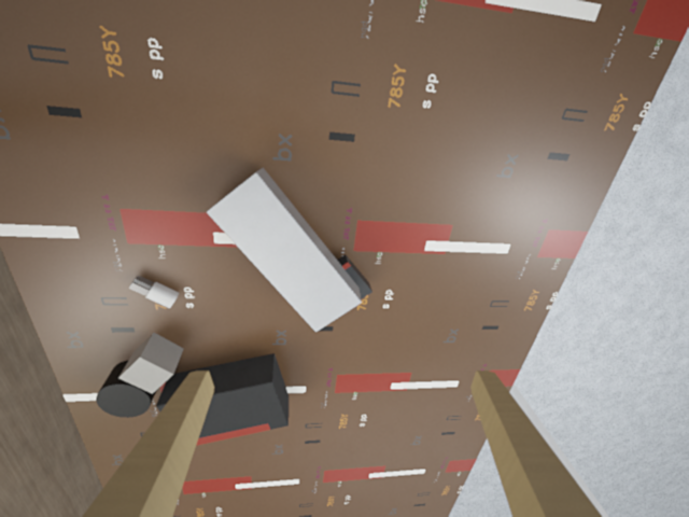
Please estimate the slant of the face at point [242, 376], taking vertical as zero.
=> ~0 degrees
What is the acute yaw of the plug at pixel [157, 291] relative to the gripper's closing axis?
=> ~39 degrees
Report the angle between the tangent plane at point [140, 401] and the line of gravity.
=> ~90 degrees
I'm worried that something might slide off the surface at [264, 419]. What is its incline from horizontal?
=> ~0 degrees
